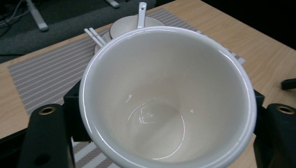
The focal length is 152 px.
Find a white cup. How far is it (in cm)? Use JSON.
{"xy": [168, 97], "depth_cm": 11.3}
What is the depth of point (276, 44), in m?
0.43
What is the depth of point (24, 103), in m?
0.27
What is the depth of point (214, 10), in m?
0.51
